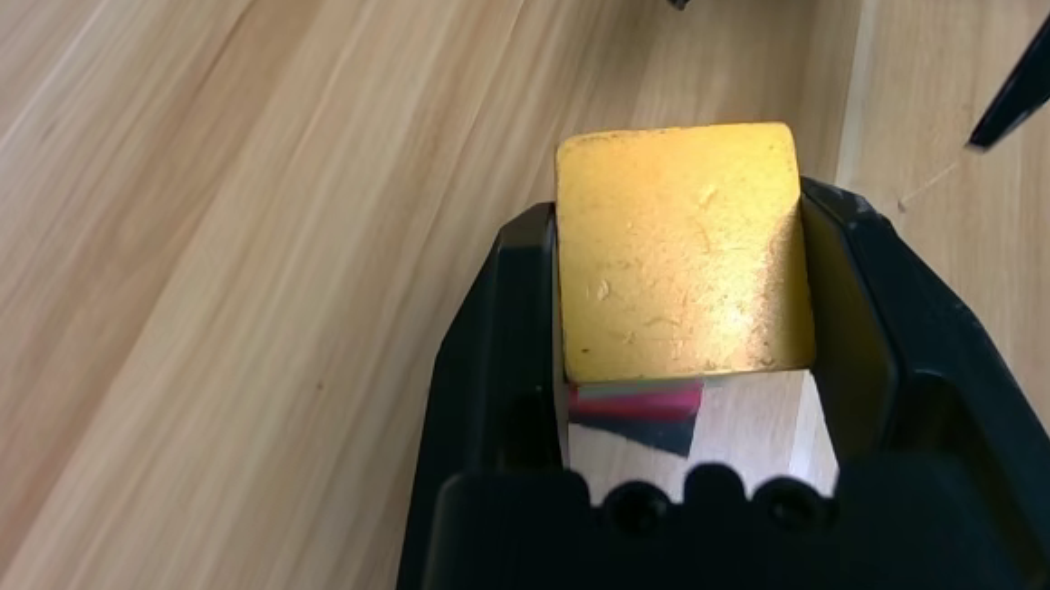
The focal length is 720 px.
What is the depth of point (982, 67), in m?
0.293
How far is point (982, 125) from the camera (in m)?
0.156
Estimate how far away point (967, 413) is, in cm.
7.8
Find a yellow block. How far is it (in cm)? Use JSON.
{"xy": [681, 239], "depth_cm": 11.5}
